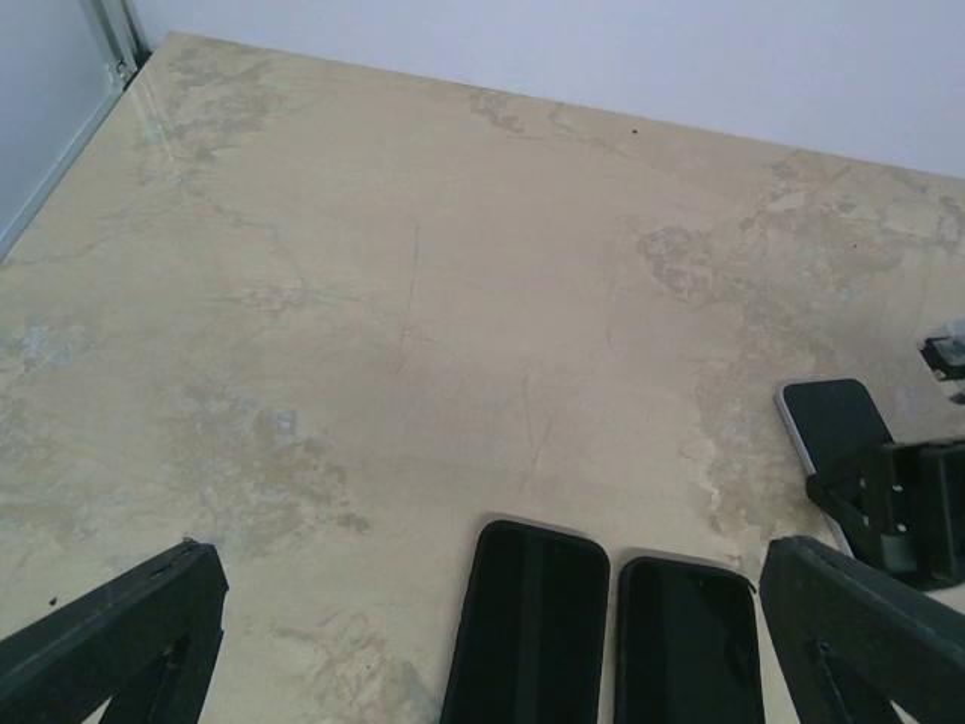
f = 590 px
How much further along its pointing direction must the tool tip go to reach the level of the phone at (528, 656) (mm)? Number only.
134
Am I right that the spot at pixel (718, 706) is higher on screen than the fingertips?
no
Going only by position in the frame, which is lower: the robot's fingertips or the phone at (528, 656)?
the phone at (528, 656)
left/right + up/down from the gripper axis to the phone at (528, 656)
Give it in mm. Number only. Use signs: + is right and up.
[20, -192]
